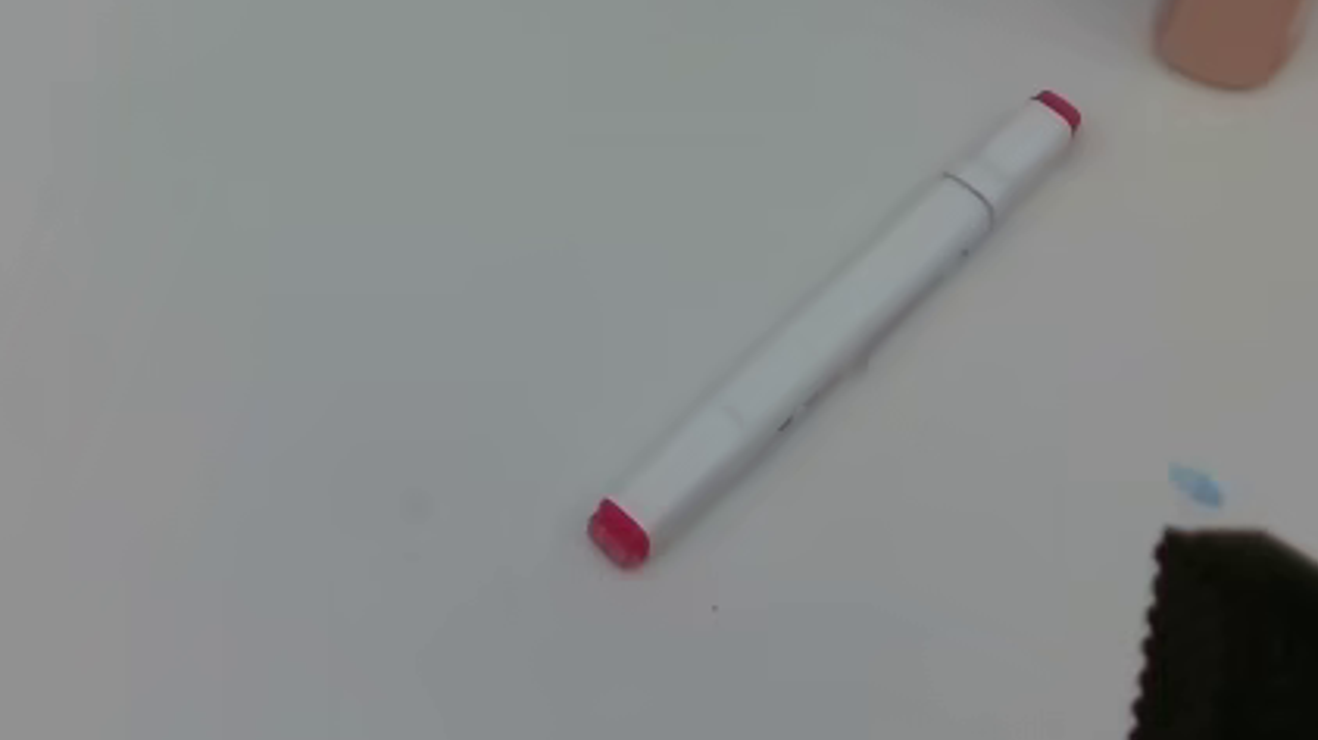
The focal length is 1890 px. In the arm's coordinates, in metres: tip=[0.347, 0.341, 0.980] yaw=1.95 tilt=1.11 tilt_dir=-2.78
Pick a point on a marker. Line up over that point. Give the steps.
Marker: at (854, 310)
Where the gripper would land: below the picture
Error right in the picture ≈ 0.078 m
Error up in the picture ≈ 0.165 m
Picture right, in the arm's axes = (cos(yaw), sin(yaw)) = (cos(1.95), sin(1.95)) = (-0.370, 0.929)
Picture up, in the arm's axes = (-sin(yaw), cos(yaw)) = (-0.929, -0.370)
Move = error right * picture right + error up * picture up = 0.078 * (-0.370, 0.929) + 0.165 * (-0.929, -0.370) = (-0.182, 0.011) m
Goal = tip + move = (0.347, 0.341) + (-0.182, 0.011) = (0.165, 0.352) m
Distance to move = sqrt((-0.182)^2 + 0.011^2) = 0.182 m
Lined up already (within 0.02 m)? 0.182 >= 0.02, so no
